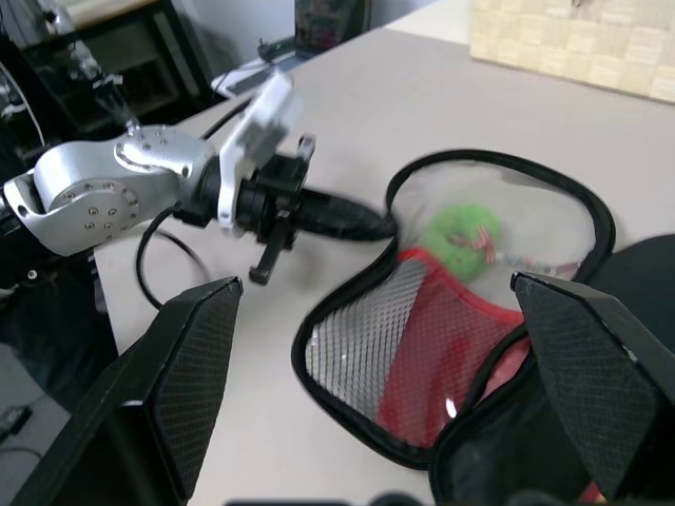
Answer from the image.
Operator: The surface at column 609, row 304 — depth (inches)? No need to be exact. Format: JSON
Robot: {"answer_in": 3}
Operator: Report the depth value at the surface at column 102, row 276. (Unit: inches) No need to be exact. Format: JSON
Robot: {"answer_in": 16}
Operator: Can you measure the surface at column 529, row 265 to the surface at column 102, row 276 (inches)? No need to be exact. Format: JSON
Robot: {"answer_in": 15}
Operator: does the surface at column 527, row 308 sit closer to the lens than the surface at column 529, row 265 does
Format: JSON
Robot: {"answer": true}
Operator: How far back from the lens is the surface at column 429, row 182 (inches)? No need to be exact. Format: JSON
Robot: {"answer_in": 15}
